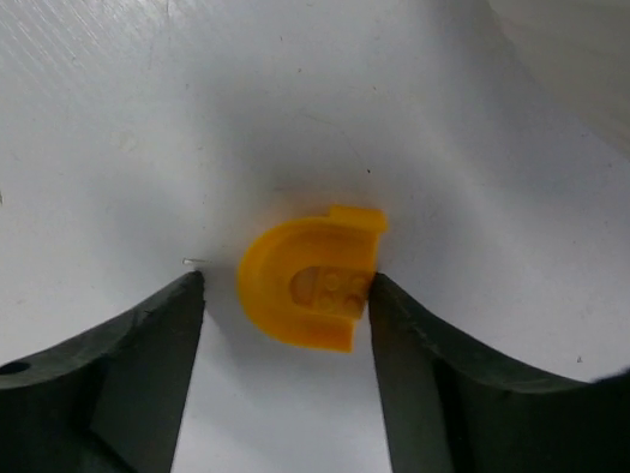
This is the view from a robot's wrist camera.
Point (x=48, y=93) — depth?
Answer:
about 0.119 m
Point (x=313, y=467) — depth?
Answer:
about 0.200 m
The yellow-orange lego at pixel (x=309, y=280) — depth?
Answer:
about 0.142 m
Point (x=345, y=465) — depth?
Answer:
about 0.199 m
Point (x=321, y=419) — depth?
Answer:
about 0.184 m
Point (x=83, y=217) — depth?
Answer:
about 0.138 m
